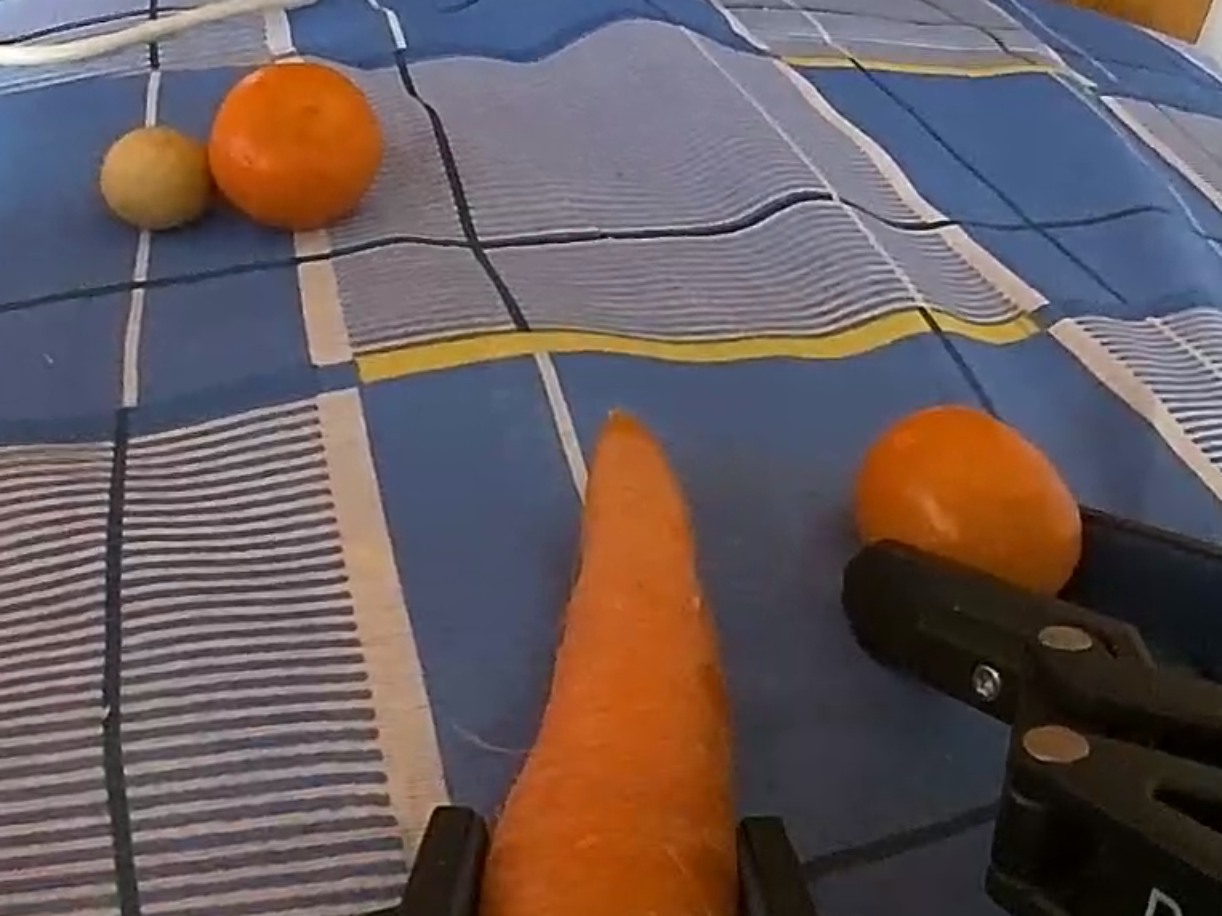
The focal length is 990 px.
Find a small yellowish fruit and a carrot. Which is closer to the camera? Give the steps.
Small yellowish fruit: pixel (157, 173), depth ≈ 19.3 cm
Carrot: pixel (622, 750), depth ≈ 11.3 cm
Depths: 11.3 < 19.3
Closer to the camera: carrot
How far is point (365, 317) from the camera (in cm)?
19.0
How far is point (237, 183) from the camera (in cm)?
19.3
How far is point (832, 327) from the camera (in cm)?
20.4
